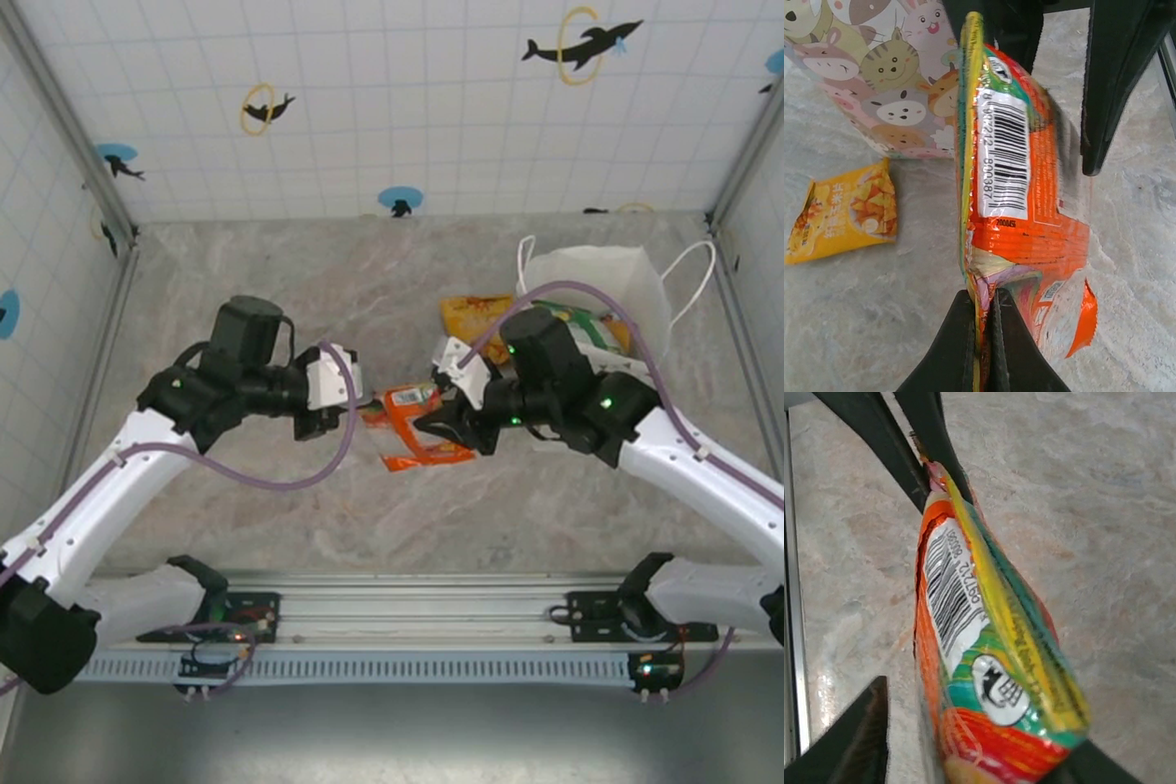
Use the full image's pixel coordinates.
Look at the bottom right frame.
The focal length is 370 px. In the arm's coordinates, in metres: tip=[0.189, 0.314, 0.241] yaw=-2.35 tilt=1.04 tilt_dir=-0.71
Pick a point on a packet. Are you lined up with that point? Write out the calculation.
Packet: pixel (982, 644)
Going straight down, the gripper lands at: (951, 693)
Gap right in the image ≈ 0.009 m
Gap up in the image ≈ 0.001 m
Image right, in the arm's axes = (cos(yaw), sin(yaw)) = (cos(-2.35), sin(-2.35)) = (-0.703, -0.711)
Image up, in the arm's axes = (-sin(yaw), cos(yaw)) = (0.711, -0.703)
Move = gap right × image right + gap up × image up = 0.009 × (-0.703, -0.711) + 0.001 × (0.711, -0.703) = (-0.006, -0.007) m
Target = tip + move = (0.189, 0.314) + (-0.006, -0.007) = (0.183, 0.307) m
Distance to move = √((-0.006)² + (-0.007)²) = 0.009 m
Lined up (within 0.02 m)? 0.009 < 0.02, so yes
